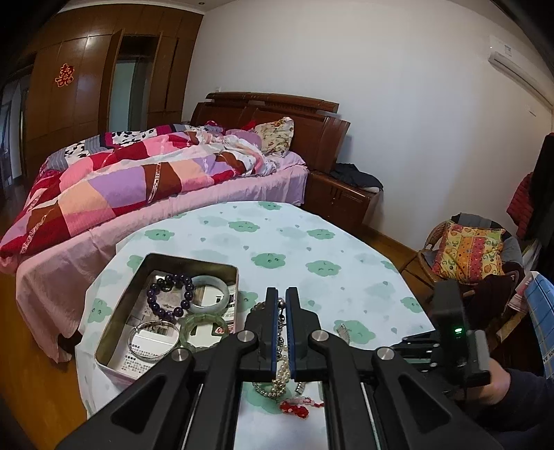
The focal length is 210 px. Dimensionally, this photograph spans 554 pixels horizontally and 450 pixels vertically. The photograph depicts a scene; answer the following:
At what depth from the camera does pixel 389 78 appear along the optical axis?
1.206m

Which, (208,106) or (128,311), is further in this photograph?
(208,106)

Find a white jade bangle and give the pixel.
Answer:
[209,293]

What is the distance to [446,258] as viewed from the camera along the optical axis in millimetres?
824

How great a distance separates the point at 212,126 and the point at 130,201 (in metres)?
1.647

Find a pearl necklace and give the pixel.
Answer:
(282, 373)

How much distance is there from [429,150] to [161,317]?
1.874 meters

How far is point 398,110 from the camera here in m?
1.289

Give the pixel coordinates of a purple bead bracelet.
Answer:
[170,294]

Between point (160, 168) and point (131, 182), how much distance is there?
17.6cm

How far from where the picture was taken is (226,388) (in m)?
0.051

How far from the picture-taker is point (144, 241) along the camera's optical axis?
0.353 metres

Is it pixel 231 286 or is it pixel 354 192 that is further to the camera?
pixel 354 192

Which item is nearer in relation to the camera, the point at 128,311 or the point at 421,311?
the point at 128,311

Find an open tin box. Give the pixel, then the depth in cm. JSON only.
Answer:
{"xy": [114, 332], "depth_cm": 17.7}

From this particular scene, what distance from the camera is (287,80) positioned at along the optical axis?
1.706m

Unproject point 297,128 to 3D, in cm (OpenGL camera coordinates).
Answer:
(15.5, 93.1, -163.1)

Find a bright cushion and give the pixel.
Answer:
[467,249]

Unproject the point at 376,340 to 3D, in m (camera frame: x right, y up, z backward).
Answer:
(0.149, -0.155, -0.275)

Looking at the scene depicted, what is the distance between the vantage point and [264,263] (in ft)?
1.282

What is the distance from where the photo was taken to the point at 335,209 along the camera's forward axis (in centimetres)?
154.8

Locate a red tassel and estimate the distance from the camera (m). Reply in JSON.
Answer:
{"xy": [294, 408], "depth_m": 0.175}

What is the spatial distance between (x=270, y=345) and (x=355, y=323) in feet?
0.906
